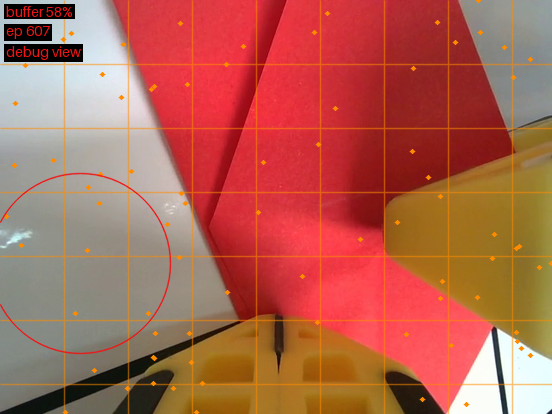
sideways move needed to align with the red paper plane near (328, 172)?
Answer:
I'd say 1.4 cm right.
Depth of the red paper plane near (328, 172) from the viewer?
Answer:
Depth: 9.9 cm.
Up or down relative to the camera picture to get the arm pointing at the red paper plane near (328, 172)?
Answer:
Up, in its own frame.
